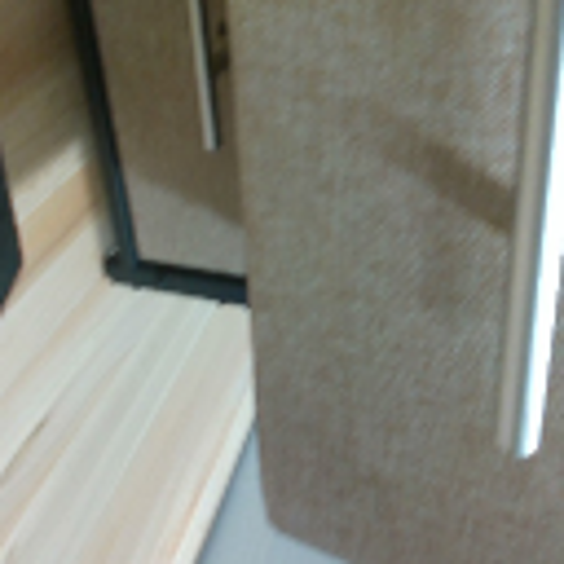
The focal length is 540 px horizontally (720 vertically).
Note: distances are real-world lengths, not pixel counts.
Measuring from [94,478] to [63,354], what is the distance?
0.093 m

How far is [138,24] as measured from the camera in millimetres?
378

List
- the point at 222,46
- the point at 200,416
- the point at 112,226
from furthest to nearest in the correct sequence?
the point at 200,416 → the point at 112,226 → the point at 222,46

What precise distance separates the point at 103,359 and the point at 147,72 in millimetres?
192

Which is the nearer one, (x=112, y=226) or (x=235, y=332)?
(x=112, y=226)

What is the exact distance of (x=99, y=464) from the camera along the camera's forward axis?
0.474m

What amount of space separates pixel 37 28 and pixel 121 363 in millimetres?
220

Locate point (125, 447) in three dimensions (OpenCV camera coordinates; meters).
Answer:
(-0.146, 0.116, 0.508)

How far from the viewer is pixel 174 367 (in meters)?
0.583

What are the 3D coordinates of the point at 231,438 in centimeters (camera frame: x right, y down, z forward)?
(-6.8, 15.8, 72.5)

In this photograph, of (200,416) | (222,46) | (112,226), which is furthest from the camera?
(200,416)

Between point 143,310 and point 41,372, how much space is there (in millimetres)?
129

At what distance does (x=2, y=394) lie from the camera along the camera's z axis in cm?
37.7

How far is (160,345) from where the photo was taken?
558mm

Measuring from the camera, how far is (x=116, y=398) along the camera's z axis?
0.493 meters

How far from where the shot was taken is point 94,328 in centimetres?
46.2

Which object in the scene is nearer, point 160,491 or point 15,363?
point 15,363

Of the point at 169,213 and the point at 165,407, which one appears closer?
the point at 169,213

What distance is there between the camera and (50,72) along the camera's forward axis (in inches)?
15.98

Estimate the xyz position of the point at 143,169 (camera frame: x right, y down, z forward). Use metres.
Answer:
(-0.107, -0.064, 0.419)

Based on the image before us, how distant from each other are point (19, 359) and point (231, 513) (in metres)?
0.372

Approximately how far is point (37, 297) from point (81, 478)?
0.125 m

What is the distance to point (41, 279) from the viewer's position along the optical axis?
40.6 cm
